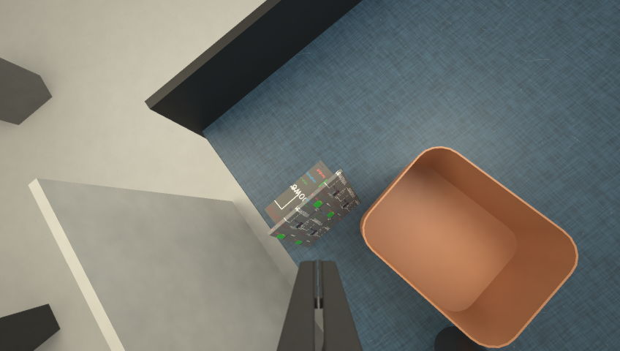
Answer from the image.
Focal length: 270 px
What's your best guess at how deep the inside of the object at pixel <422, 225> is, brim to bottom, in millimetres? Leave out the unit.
139
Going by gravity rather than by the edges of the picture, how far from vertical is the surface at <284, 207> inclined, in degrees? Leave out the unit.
90
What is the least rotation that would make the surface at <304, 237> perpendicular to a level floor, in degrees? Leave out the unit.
16
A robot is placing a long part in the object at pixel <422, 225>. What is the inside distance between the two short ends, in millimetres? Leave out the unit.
258
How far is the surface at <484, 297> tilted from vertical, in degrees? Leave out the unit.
0
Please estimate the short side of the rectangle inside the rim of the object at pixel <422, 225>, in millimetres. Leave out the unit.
201
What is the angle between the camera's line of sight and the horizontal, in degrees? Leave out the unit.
78
